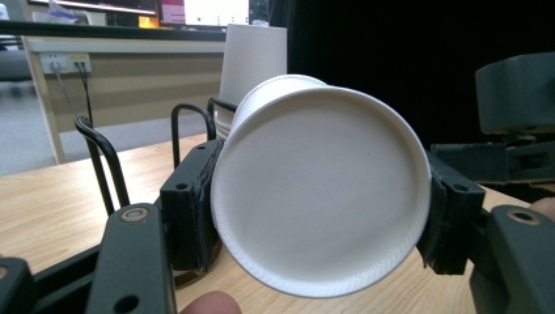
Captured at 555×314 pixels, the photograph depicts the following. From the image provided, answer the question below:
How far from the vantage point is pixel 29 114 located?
2.378 metres

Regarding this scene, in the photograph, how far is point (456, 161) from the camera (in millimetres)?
171

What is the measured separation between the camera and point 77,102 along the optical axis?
1275 millimetres

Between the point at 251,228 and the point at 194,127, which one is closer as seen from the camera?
the point at 251,228

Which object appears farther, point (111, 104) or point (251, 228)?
point (111, 104)

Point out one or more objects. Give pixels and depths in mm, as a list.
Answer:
- cup (321,196): 81 mm

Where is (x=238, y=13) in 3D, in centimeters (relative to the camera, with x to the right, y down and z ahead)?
(-27.3, -101.2, 199.3)

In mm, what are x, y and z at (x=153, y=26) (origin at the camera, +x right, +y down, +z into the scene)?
(-759, -801, 1731)

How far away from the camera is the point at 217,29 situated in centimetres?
195.1

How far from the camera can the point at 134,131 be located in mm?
2097

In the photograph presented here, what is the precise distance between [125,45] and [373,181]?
152.5 centimetres

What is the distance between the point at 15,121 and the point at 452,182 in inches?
119.38

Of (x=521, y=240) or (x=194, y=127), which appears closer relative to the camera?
(x=521, y=240)

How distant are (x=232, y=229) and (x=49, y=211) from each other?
0.324m

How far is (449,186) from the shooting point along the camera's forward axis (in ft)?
0.245

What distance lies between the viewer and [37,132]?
2056mm

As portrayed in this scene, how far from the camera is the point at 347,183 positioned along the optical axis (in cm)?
8.1

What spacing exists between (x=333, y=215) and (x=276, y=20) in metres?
1.559
